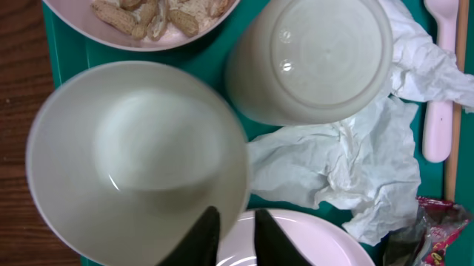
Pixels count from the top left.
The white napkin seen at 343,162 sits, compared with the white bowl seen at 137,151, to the right in the photo.
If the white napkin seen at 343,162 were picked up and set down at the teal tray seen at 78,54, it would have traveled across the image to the left.
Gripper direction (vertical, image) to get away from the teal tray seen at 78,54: down.
